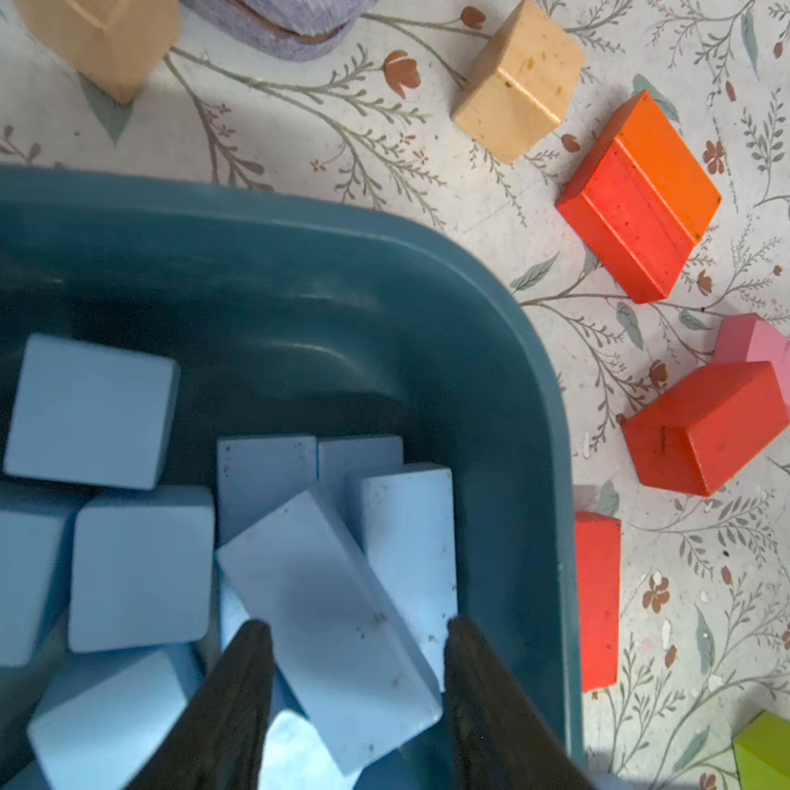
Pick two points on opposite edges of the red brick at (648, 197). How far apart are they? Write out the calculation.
True span ≈ 5.8 cm
Opposite edges: (588, 247), (695, 159)
Span in the image = √((695 - 588)² + (247 - 159)²) = 139 px
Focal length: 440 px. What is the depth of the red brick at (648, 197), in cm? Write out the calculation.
Depth = focal length × true span / span in the image = 440 × 5.8 / 139 = 18.4 cm
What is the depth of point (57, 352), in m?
0.10
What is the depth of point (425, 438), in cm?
14.7
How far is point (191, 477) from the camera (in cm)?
12.7
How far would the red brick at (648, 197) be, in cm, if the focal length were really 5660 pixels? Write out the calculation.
Depth = focal length × true span / span in the image = 5660 × 5.8 / 139 = 236.2 cm
